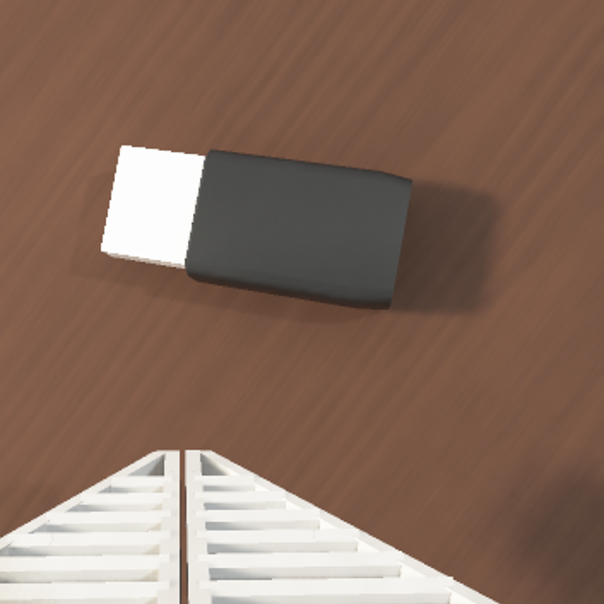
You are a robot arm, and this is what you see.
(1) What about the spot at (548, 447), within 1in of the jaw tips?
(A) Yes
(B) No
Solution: (B)
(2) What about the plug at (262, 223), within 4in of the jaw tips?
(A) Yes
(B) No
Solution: (A)
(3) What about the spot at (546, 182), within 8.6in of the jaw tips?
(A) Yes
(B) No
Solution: (A)
